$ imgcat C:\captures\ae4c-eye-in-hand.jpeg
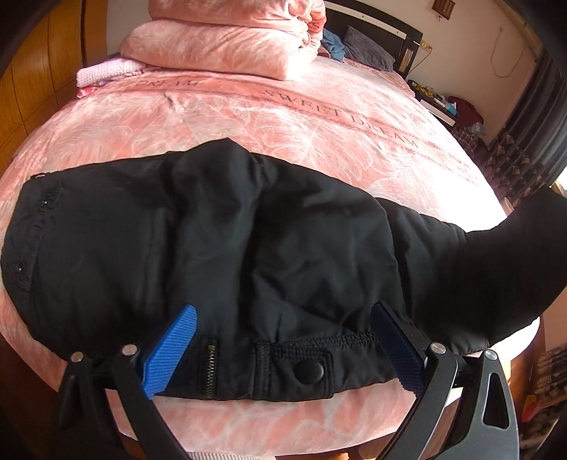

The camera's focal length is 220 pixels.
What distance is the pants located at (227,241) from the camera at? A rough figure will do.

About 14 cm

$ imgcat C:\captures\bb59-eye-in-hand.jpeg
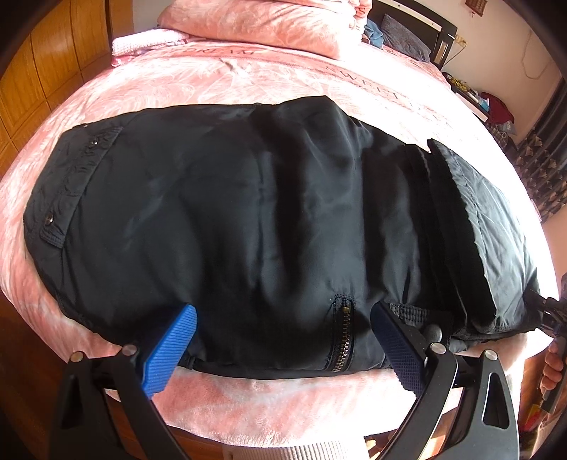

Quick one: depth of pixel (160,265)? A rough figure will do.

About 11 cm

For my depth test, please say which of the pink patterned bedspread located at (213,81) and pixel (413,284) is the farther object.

The pink patterned bedspread located at (213,81)

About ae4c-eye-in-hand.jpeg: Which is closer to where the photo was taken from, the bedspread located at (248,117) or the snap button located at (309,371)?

The snap button

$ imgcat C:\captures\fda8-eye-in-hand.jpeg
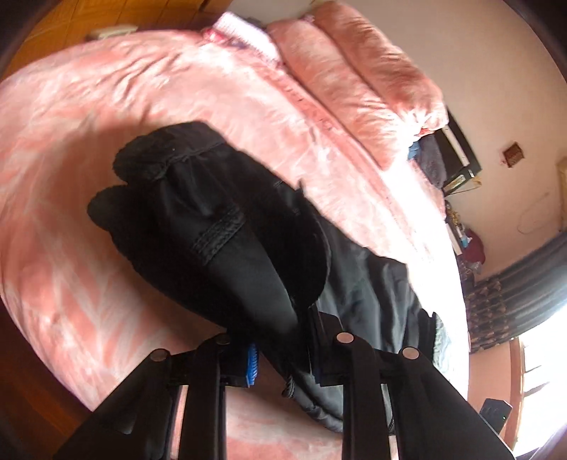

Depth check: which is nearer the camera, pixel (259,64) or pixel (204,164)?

Pixel (204,164)

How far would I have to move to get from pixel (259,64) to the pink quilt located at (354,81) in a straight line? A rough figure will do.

About 28 cm

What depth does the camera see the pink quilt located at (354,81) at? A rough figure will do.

About 50 cm

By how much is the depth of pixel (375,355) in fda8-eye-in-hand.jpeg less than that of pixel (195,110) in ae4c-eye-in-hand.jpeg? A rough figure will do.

27 cm

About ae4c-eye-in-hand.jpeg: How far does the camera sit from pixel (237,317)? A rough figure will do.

About 13 cm

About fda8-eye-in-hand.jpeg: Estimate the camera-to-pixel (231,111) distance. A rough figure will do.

About 28 cm

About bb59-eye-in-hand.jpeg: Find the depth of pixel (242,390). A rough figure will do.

About 10 cm

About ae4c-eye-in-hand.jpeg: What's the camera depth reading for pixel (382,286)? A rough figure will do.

About 15 cm

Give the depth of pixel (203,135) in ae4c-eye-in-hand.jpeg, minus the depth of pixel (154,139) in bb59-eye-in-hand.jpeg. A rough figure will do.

15 cm

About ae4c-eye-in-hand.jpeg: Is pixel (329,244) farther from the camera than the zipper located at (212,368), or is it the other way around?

Pixel (329,244)

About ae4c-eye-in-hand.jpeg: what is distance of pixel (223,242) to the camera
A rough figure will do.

About 14 cm

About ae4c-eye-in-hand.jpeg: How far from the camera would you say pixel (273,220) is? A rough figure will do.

About 15 cm

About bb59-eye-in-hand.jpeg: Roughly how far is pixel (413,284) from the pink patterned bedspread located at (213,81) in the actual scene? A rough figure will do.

About 39 cm

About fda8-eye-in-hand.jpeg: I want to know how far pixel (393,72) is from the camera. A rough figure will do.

About 45 cm

